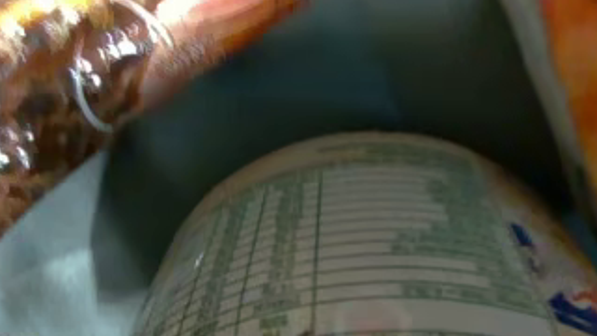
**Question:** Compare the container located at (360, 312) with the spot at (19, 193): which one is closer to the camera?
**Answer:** The container located at (360, 312)

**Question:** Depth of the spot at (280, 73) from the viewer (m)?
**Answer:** Roughly 0.092m

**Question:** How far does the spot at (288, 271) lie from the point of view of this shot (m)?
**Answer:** Roughly 0.068m

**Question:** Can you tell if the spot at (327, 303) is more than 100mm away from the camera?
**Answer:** No

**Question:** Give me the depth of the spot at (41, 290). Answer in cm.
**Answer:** Roughly 11.0cm

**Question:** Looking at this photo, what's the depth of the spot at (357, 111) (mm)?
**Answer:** Roughly 93mm

